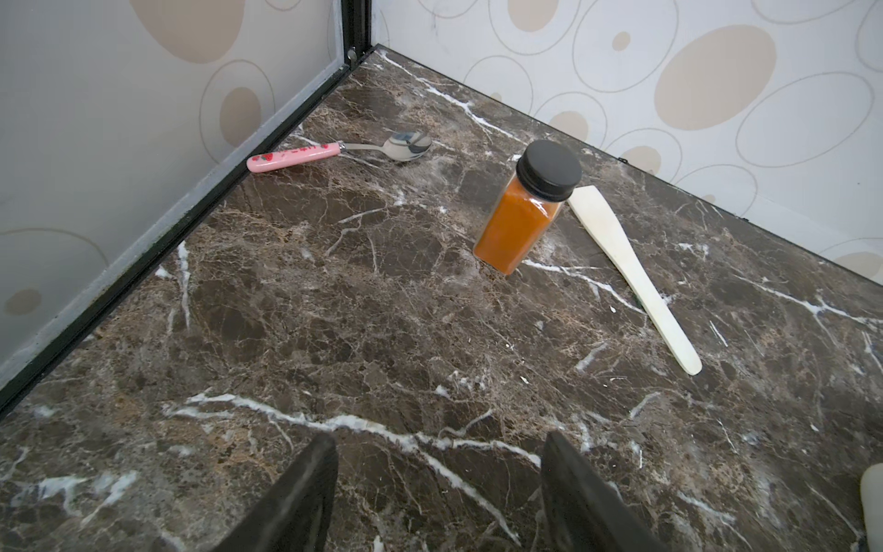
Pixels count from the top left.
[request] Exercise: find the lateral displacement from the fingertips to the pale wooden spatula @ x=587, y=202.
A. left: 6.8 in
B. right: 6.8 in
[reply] B
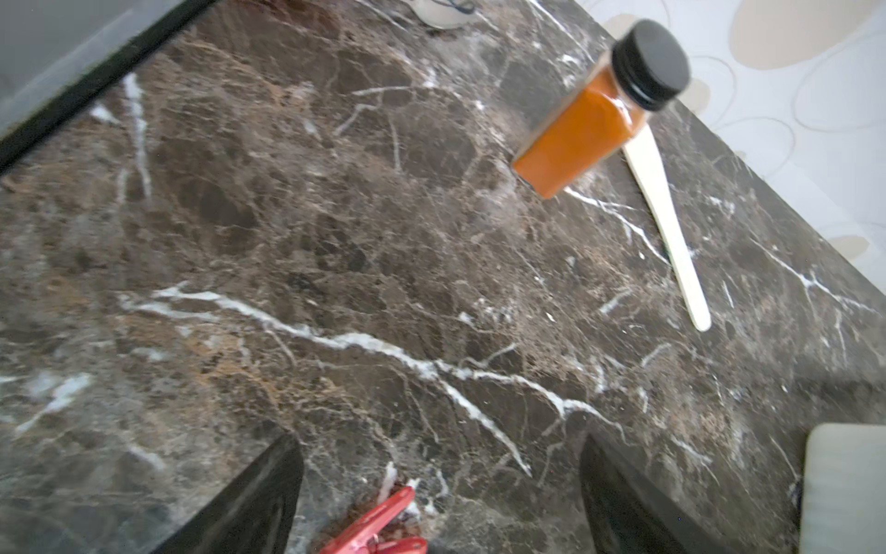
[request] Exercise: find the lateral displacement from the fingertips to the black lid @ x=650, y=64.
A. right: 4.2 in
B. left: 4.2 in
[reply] A
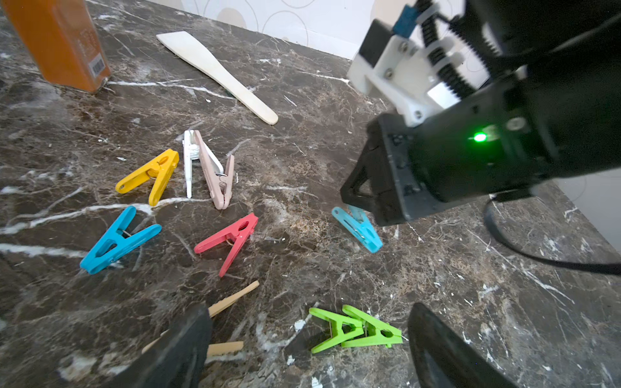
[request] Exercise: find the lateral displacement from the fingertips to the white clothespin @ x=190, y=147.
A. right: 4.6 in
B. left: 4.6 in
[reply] B
